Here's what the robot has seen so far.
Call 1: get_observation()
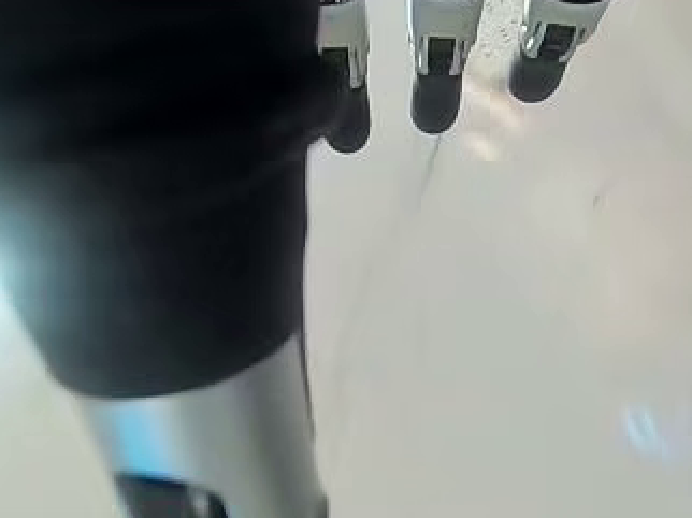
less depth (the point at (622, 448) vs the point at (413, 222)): point at (622, 448)
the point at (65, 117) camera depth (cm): 5.2
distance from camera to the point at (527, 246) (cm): 67.1
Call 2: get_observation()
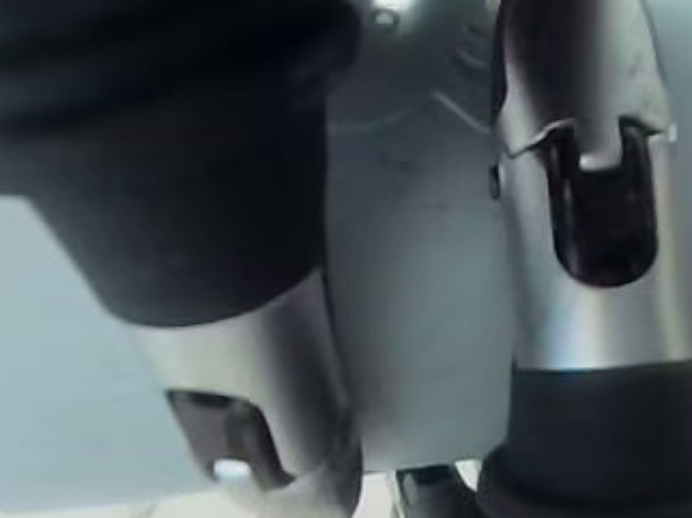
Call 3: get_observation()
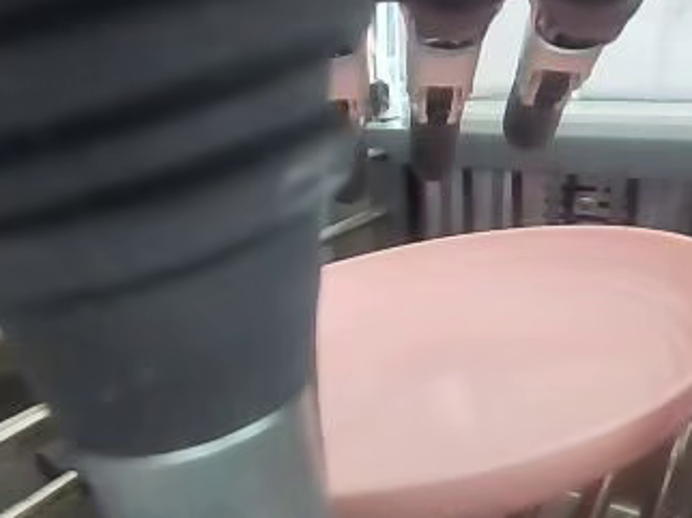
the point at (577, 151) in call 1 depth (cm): 65.2
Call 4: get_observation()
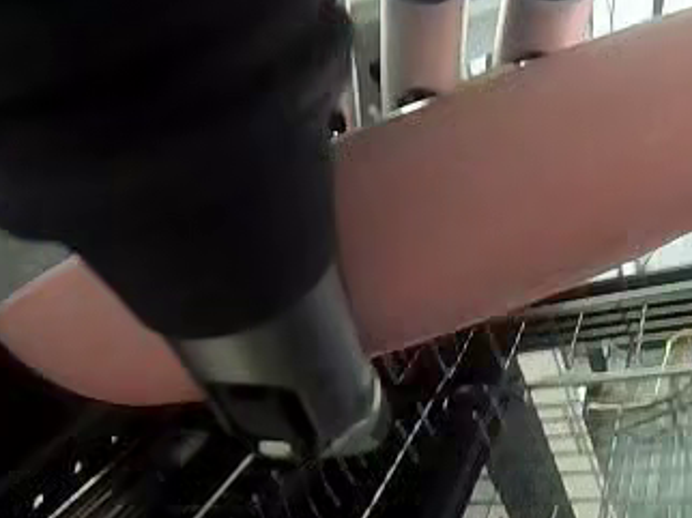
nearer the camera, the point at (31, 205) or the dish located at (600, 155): point at (31, 205)
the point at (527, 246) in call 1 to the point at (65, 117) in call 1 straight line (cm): 65.4
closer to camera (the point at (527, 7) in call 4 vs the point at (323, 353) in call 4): point at (323, 353) in call 4
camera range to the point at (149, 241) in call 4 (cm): 6.2
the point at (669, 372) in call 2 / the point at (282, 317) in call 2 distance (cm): 6.0
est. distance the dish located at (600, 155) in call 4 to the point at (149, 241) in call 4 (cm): 6.1
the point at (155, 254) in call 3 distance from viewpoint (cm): 5.1
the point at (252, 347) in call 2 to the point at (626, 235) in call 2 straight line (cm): 4.8
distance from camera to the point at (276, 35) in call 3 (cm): 5.3
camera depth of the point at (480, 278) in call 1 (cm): 69.4
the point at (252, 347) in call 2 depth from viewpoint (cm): 6.7
